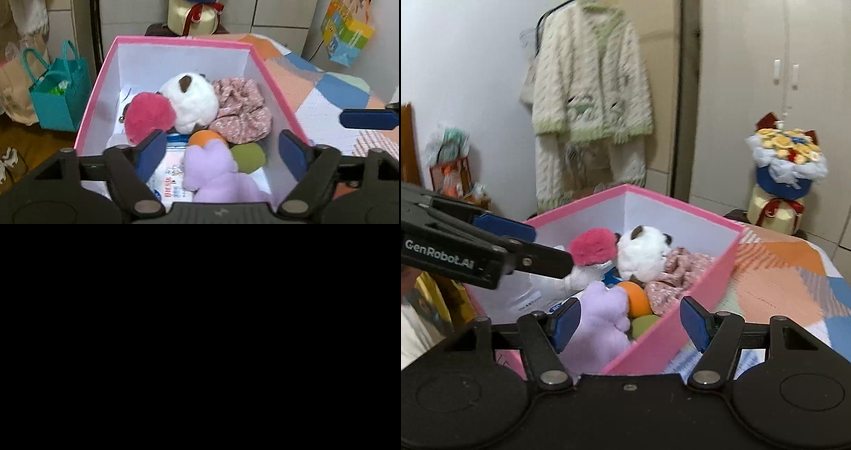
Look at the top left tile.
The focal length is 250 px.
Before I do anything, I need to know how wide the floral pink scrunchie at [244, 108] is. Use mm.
64
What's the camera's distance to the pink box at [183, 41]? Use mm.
356
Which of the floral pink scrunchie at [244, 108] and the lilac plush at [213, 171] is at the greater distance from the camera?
floral pink scrunchie
